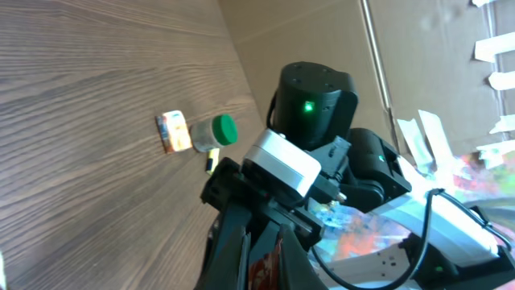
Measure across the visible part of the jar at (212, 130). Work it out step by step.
Physical span ≈ 6.1 cm
Opposite edges: (208, 119), (219, 147)
Apparent span = √((219 − 208)² + (147 − 119)²) = 30 px
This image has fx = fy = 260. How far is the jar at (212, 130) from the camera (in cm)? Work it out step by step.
Distance = focal length × physical span ÷ apparent span = 260 × 6.1 ÷ 30 = 52.9 cm
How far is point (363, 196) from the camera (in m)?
0.252
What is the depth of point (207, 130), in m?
0.536
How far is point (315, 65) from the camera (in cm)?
25.1
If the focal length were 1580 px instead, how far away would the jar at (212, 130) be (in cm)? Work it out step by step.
Distance = focal length × physical span ÷ apparent span = 1580 × 6.1 ÷ 30 = 321.3 cm
